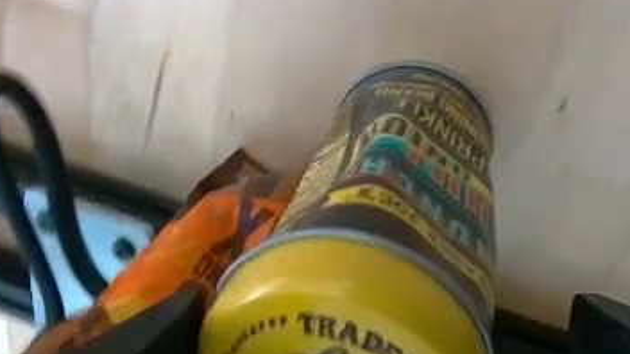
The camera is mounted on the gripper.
> I want to know how far the surface at (61, 208) is from the camera. I need it in cm. Number only.
18.7
> please estimate depth for the surface at (471, 149)
I need it in cm. Number only.
14.6
> Say the depth of the surface at (199, 70). I need it in cm. Number only.
19.4
> Which sits closer to the camera, the surface at (101, 328) or the surface at (575, 31), in this frame?
surface at (101, 328)
> Not the pixel distance, the real one: how far is the surface at (575, 31) from the surface at (101, 328), in cm? Number only.
14.3
